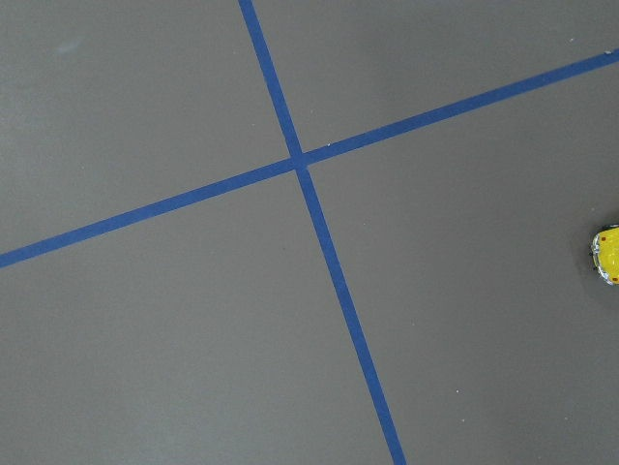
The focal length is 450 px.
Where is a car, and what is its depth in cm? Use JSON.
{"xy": [607, 258], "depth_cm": 34.7}
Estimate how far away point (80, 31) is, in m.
0.356
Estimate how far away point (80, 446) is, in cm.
36.4
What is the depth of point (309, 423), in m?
0.367
